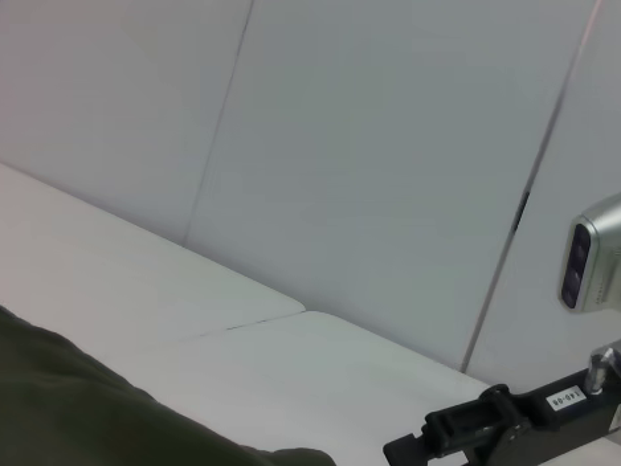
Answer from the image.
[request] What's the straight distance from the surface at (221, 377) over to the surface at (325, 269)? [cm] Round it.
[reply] 33
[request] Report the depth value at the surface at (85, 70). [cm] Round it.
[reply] 109
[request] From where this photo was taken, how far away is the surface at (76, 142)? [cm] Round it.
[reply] 111
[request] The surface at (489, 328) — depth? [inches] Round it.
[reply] 34
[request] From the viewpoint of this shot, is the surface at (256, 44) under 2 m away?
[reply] Yes
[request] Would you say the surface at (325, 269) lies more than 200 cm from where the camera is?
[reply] No
